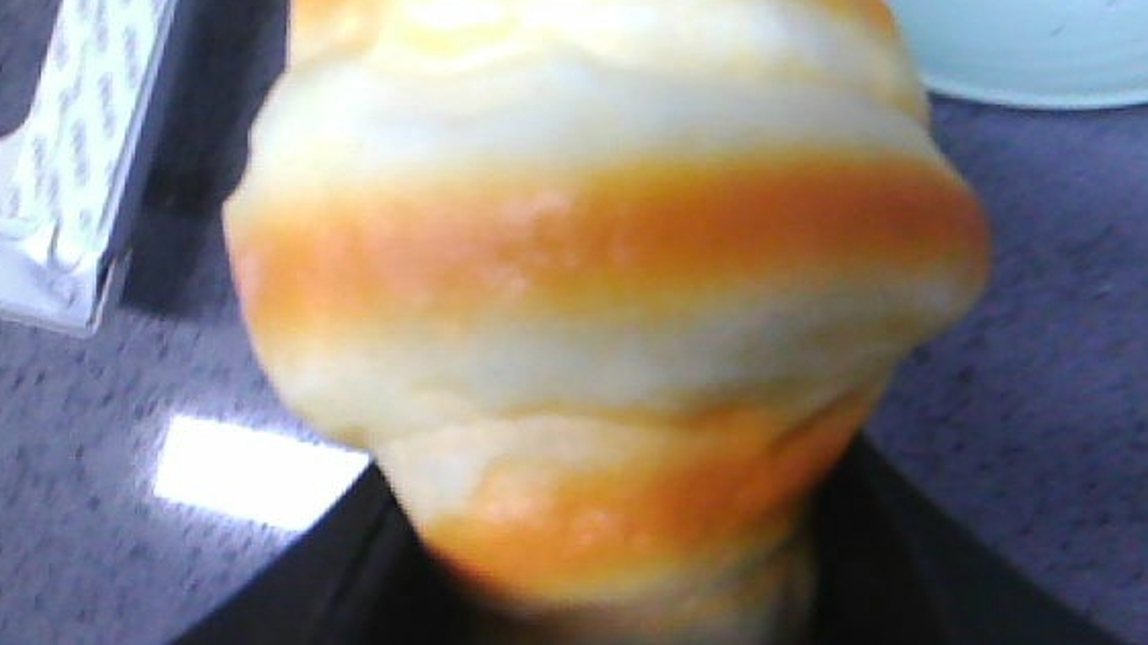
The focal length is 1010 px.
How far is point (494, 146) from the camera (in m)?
0.084
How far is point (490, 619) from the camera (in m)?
0.076
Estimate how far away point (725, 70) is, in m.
0.089
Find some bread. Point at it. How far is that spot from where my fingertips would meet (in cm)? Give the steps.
Where the fingertips would meet: pixel (627, 505), depth ~ 11.7 cm
Bread: pixel (610, 211), depth ~ 8.1 cm
Ahead = object depth - fingertip depth = 8.1 - 11.7 = -3.6 cm
Right of the fingertips ~ -0.2 cm
Down from the fingertips ~ -3.3 cm
Straight-line distance = sqrt(ahead**2 + right**2 + down**2) = sqrt((-3.6)**2 + (-0.2)**2 + (-3.3)**2) = 4.9 cm
